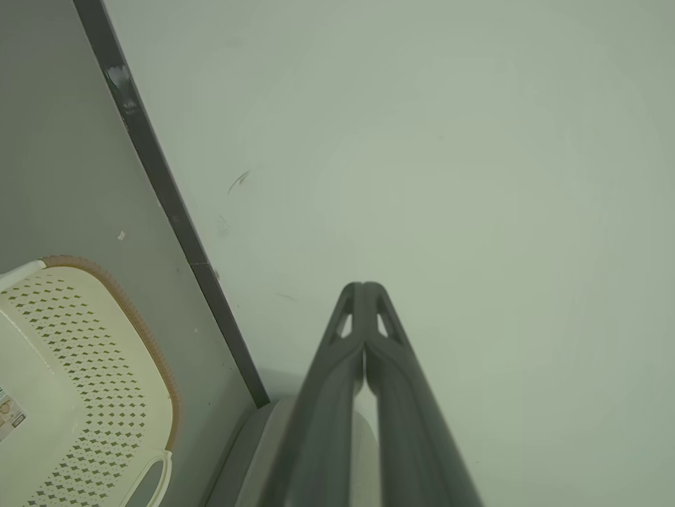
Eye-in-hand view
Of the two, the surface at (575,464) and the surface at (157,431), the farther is the surface at (575,464).
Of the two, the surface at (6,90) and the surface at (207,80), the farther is the surface at (207,80).
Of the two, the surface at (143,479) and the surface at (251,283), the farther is the surface at (251,283).
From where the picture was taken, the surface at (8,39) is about 411 mm away.
